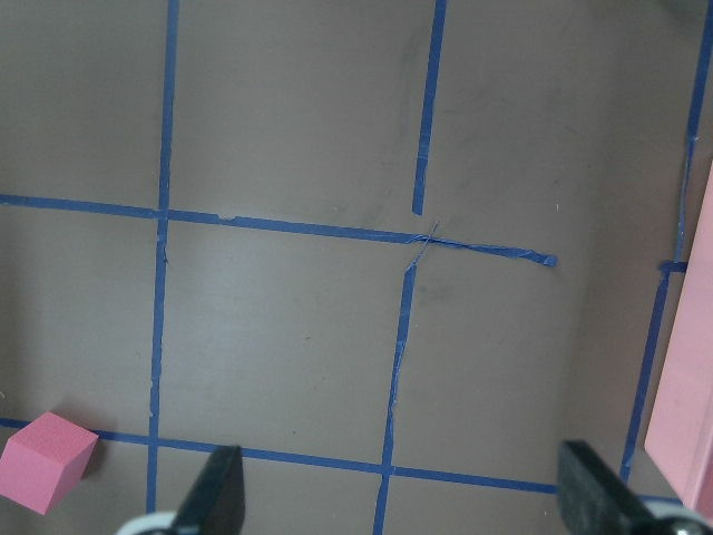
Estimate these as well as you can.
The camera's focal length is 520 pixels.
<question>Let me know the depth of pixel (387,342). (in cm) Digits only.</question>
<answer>50.5</answer>
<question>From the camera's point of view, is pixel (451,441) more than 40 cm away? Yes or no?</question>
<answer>yes</answer>
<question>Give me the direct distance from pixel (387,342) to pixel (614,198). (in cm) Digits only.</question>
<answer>24.9</answer>
